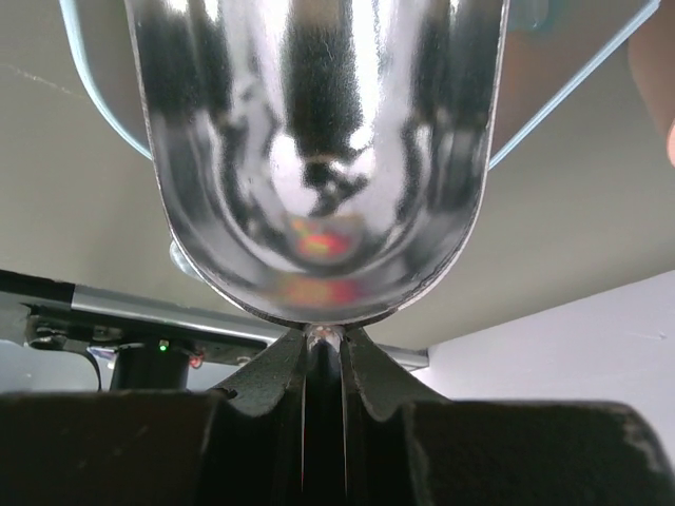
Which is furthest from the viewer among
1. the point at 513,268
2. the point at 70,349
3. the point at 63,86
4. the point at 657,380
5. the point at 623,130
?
the point at 70,349

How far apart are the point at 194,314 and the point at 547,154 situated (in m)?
0.30

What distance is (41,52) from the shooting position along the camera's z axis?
0.13m

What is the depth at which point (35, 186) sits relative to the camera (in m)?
0.19

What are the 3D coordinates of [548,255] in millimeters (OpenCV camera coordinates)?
(134, -1, 261)

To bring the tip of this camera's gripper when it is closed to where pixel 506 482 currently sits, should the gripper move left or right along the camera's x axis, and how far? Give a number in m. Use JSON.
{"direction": "right", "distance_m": 0.016}

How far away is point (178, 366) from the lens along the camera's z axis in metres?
0.36

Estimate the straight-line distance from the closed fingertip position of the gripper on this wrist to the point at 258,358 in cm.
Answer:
5.7

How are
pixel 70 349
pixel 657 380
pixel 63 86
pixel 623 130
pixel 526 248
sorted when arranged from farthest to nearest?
pixel 70 349 → pixel 657 380 → pixel 526 248 → pixel 623 130 → pixel 63 86

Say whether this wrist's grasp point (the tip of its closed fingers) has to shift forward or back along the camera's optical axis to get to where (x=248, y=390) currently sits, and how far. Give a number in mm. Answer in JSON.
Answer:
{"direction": "back", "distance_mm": 77}

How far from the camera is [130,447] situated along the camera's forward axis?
0.102ft

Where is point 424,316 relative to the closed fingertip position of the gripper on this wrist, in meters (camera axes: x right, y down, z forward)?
(0.079, 0.032, 0.211)

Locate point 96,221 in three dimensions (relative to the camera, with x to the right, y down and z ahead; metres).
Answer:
(-0.126, -0.018, 0.214)

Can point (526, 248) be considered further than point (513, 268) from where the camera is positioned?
No

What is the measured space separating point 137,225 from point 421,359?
39.2 cm

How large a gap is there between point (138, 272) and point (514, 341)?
0.36 meters

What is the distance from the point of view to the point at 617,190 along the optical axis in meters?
0.20

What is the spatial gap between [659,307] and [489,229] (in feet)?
0.68

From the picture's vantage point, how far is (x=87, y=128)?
156 mm

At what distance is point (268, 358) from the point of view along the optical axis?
0.304 ft

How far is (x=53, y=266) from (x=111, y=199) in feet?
0.32

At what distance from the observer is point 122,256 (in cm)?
25.0

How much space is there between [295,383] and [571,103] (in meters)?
0.14

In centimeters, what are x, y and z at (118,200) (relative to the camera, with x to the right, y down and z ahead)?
(-10.5, -2.7, 19.8)

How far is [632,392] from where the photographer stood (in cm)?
33.0

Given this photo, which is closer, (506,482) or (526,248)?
(506,482)

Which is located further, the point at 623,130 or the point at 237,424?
the point at 623,130
